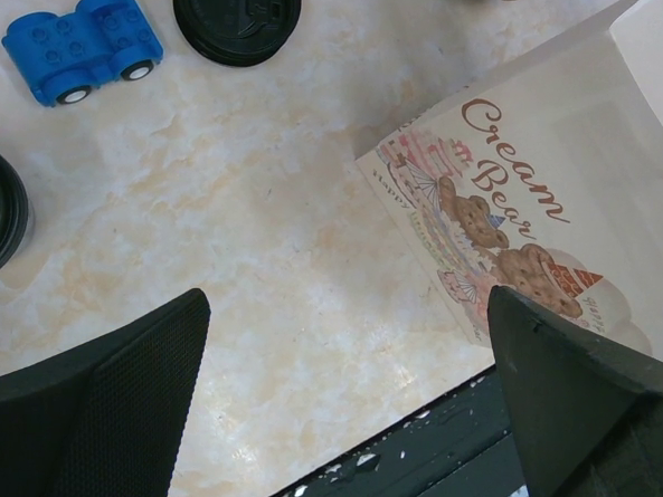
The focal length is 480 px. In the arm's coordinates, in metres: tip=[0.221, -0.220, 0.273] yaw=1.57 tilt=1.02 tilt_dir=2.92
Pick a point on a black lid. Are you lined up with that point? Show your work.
Black lid: at (236, 1)
Spot straight below the gripper: (238, 291)
Error right in the image ≈ -0.014 m
Error up in the image ≈ 0.219 m
Image right, in the arm's axes = (cos(yaw), sin(yaw)) = (cos(1.57), sin(1.57)) = (0.001, 1.000)
Image up, in the arm's axes = (-sin(yaw), cos(yaw)) = (-1.000, 0.001)
Move = error right * image right + error up * image up = -0.014 * (0.001, 1.000) + 0.219 * (-1.000, 0.001) = (-0.219, -0.014) m
Target = tip + move = (0.221, -0.220) + (-0.219, -0.014) = (0.002, -0.234) m
Distance to move = sqrt((-0.219)^2 + (-0.014)^2) = 0.219 m
Lined up (within 0.02 m)? 0.219 >= 0.02, so no
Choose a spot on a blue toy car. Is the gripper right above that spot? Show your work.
Blue toy car: at (91, 46)
Spot straight below the gripper: (238, 291)
Error right in the image ≈ -0.111 m
Error up in the image ≈ 0.169 m
Image right, in the arm's axes = (cos(yaw), sin(yaw)) = (cos(1.57), sin(1.57)) = (0.001, 1.000)
Image up, in the arm's axes = (-sin(yaw), cos(yaw)) = (-1.000, 0.001)
Move = error right * image right + error up * image up = -0.111 * (0.001, 1.000) + 0.169 * (-1.000, 0.001) = (-0.169, -0.111) m
Target = tip + move = (0.221, -0.220) + (-0.169, -0.111) = (0.052, -0.331) m
Distance to move = sqrt((-0.169)^2 + (-0.111)^2) = 0.202 m
Lined up (within 0.02 m)? 0.202 >= 0.02, so no
